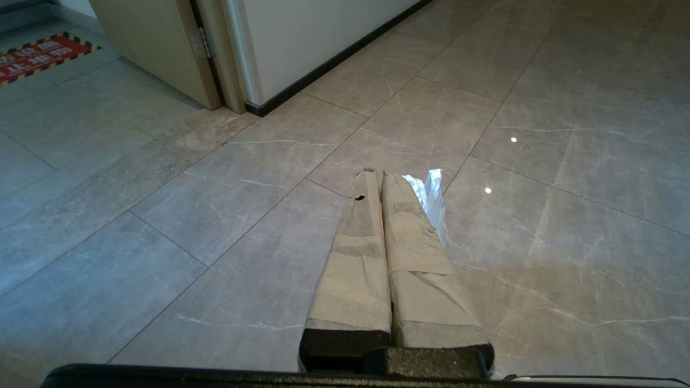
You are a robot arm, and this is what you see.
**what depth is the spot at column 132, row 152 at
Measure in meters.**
1.3

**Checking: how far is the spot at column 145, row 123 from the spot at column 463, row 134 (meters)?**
1.2

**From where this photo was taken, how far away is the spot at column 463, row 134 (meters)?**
1.3

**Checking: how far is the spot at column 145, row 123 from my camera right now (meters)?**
1.4

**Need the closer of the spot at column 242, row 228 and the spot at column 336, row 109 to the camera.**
spot at column 242, row 228

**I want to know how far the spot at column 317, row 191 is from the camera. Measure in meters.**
1.1

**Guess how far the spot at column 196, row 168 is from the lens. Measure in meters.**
1.2

